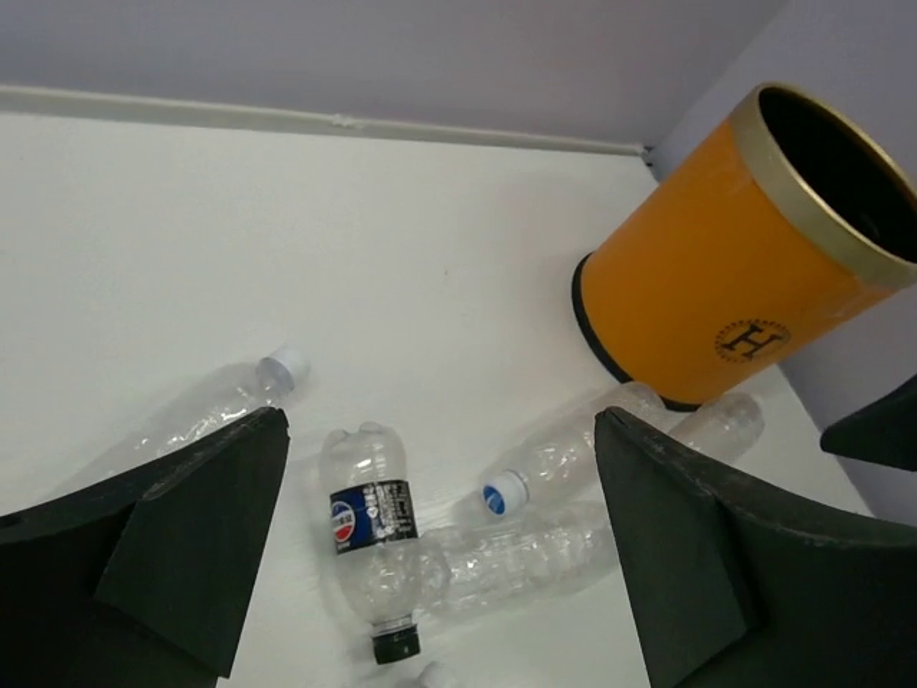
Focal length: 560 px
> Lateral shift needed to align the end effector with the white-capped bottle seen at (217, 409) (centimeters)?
17.5 cm left
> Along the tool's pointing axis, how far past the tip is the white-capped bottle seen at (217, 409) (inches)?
roughly 5.7 in
